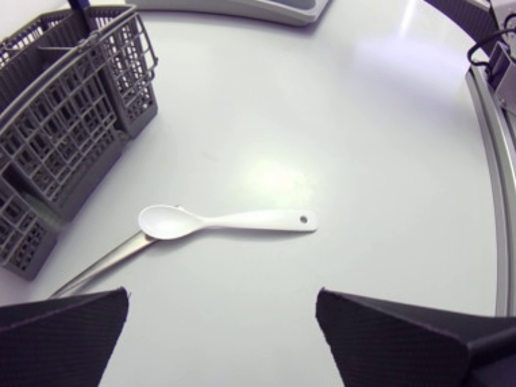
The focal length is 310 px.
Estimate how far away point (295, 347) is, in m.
0.184
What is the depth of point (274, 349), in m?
0.184
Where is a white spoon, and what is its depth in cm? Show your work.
Pixel: (168, 222)
Edges: (138, 221), (316, 221)
Apparent span = 316 - 138 = 178 px
Real span ≈ 13.2 cm
Distance = focal length · real span / apparent span = 310 · 13.2 / 178 = 23.0 cm
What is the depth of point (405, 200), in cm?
22.9
